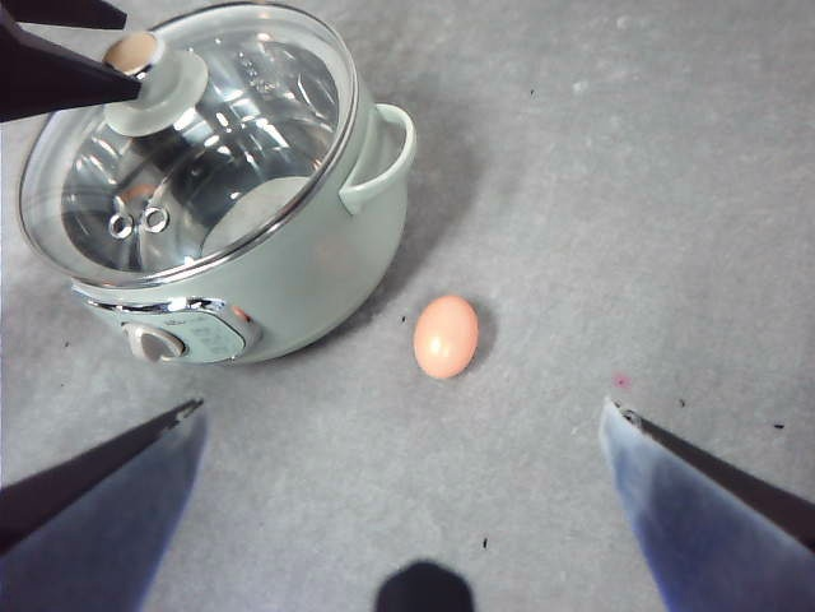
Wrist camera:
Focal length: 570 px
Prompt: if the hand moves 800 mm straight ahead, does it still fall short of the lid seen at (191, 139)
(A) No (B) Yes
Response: (A) No

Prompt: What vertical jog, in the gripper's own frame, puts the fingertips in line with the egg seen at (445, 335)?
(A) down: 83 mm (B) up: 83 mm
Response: (A) down: 83 mm

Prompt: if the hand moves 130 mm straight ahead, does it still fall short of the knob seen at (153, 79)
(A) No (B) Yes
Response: (B) Yes

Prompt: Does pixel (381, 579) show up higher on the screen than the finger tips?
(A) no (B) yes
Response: (A) no

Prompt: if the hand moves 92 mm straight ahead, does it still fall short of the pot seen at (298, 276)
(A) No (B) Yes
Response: (B) Yes

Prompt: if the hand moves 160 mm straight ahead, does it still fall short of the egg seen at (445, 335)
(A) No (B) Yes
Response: (B) Yes

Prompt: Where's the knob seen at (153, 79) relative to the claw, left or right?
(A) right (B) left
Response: (B) left

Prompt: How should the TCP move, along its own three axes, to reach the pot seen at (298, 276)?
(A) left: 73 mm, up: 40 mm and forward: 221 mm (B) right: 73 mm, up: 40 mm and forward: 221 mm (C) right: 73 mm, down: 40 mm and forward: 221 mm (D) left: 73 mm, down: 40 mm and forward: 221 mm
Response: (D) left: 73 mm, down: 40 mm and forward: 221 mm

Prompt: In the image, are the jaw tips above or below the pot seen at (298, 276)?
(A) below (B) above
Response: (A) below

